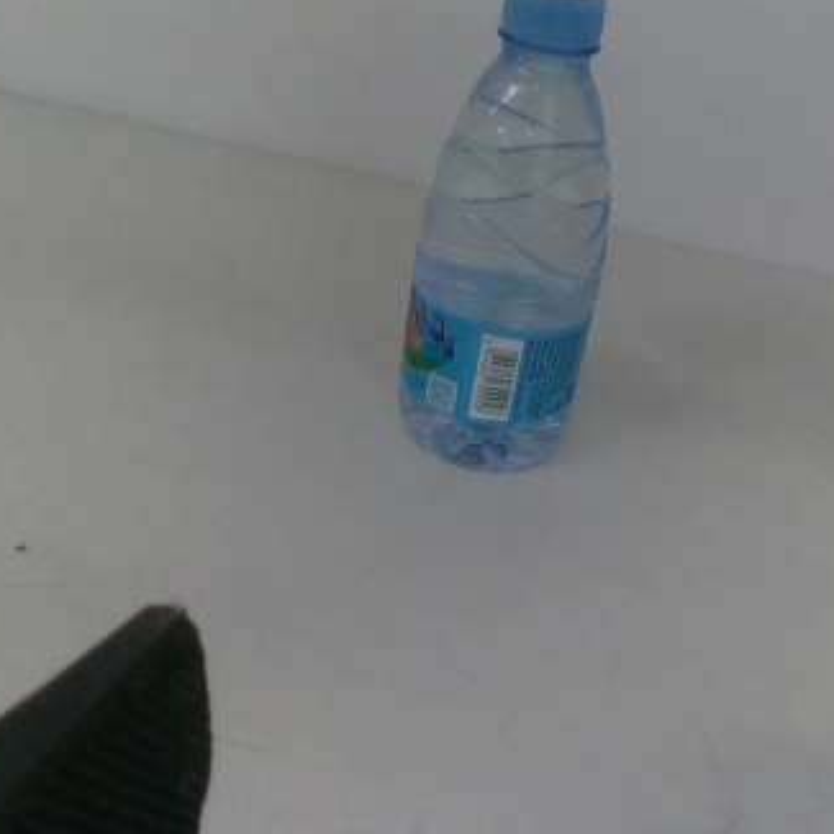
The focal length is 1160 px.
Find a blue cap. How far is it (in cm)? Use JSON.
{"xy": [553, 8], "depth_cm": 35.0}
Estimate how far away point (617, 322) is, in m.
0.546
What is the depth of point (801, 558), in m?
0.406
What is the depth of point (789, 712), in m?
0.339
